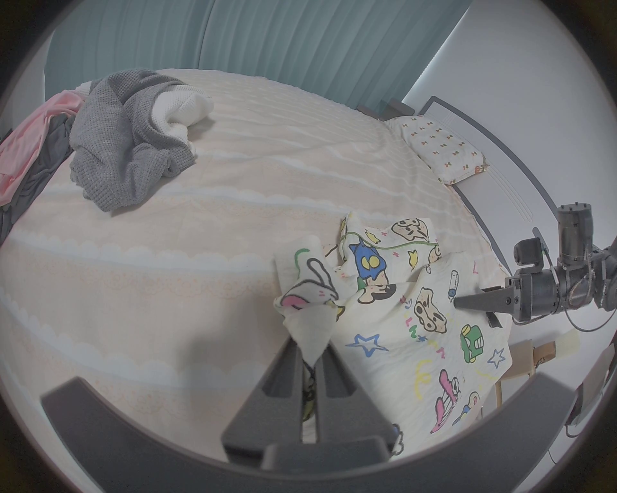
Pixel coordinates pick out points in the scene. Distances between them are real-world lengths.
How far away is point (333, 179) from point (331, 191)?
33 mm

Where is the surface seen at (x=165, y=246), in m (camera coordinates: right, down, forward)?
(-0.110, 0.000, 0.105)

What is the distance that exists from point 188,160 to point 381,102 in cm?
181.0

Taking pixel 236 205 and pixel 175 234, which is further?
pixel 236 205

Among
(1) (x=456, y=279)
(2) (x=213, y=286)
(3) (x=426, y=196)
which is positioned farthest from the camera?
(3) (x=426, y=196)

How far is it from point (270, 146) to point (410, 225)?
0.228 meters

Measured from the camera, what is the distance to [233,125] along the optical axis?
23.4 centimetres

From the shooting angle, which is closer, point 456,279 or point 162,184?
point 162,184

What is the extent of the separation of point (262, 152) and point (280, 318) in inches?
8.46

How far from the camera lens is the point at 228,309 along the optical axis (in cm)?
10.1

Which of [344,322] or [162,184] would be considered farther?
[162,184]

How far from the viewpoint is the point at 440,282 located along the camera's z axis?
0.482ft

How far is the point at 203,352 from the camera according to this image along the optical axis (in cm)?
8.1

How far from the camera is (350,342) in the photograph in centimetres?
9.3

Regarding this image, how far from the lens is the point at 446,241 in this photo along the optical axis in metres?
0.299

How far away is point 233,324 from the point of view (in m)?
0.098

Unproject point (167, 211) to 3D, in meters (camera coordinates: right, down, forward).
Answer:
(-0.124, -0.031, 0.119)

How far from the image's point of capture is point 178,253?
0.350 ft

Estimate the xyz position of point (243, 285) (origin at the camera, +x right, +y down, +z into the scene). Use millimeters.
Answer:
(-46, 28, 115)

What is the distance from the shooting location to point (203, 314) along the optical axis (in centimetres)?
9.3

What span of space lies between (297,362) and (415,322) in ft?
0.357

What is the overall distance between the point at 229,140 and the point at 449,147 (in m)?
1.158

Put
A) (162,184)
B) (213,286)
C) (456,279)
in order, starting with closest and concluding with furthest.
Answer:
(213,286), (162,184), (456,279)
